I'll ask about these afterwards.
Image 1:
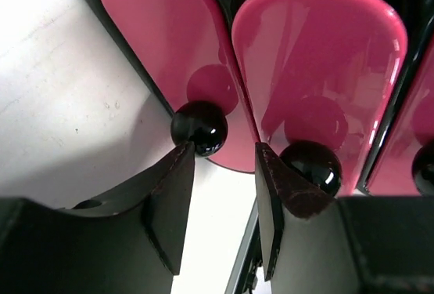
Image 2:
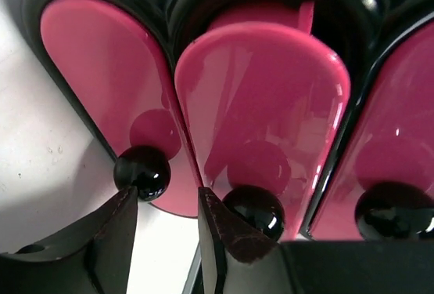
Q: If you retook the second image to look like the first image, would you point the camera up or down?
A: Down.
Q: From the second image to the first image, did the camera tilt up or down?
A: Down.
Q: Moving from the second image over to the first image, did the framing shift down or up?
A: Down.
